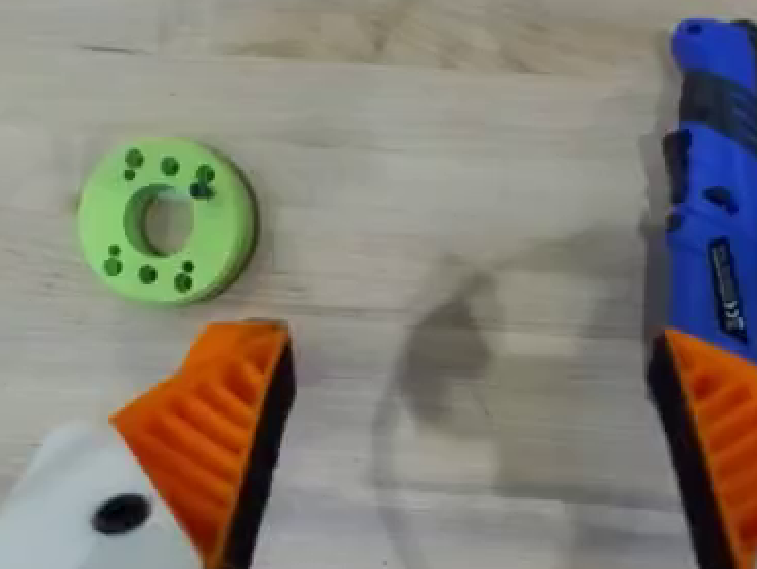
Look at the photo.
The green disc has a depth from the camera of 0.39 meters.
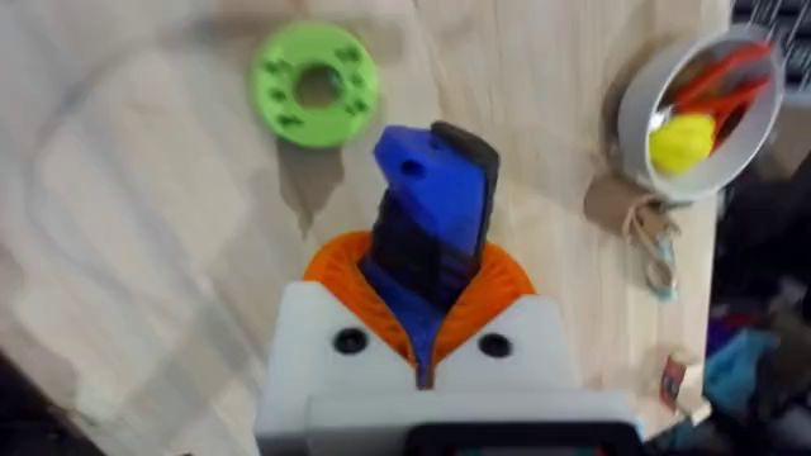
The green disc has a depth from the camera of 0.32 meters.
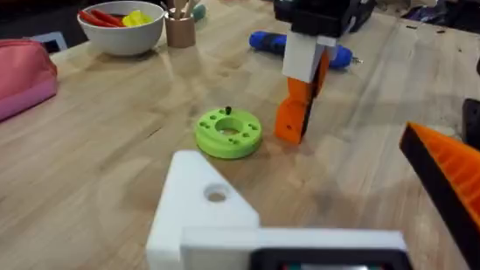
The small cup has a depth from the camera of 0.63 meters.
